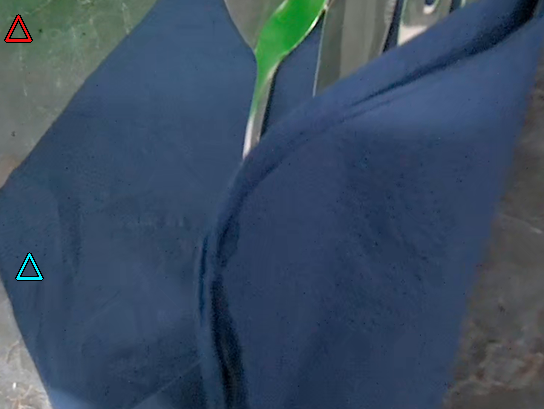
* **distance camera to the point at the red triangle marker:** 190 millimeters
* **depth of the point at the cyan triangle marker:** 186 millimeters
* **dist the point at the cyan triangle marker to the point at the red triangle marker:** 86 millimeters
